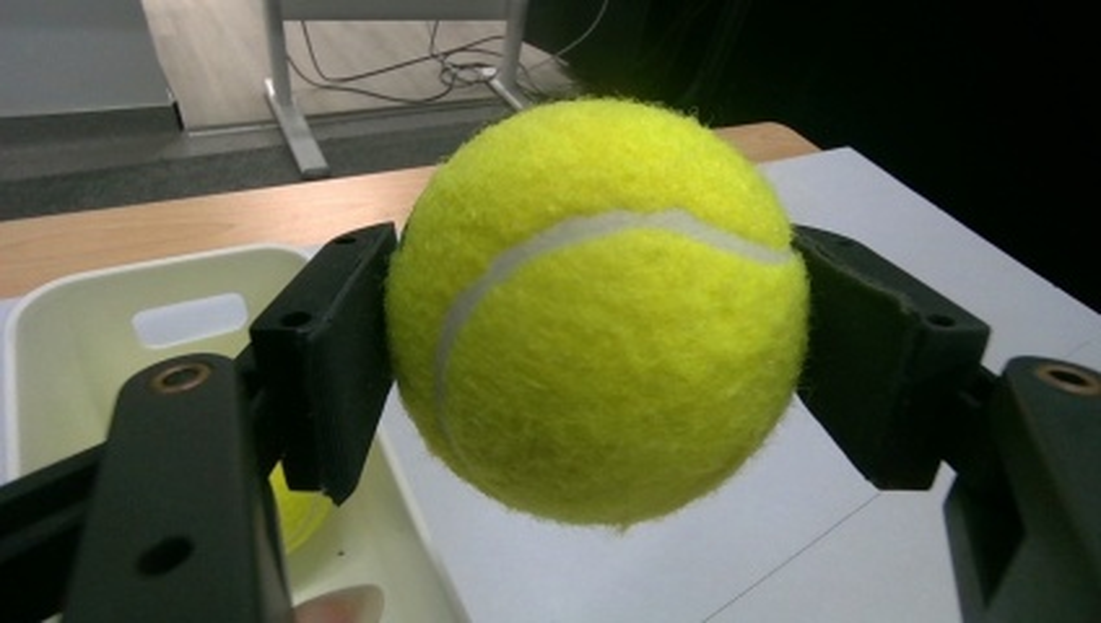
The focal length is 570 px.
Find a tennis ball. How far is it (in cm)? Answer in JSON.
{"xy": [598, 312], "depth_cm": 7.4}
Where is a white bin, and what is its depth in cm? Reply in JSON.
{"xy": [79, 323], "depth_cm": 21.8}
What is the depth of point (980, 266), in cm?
55.3
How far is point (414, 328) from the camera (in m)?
0.088
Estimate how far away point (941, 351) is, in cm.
7.4
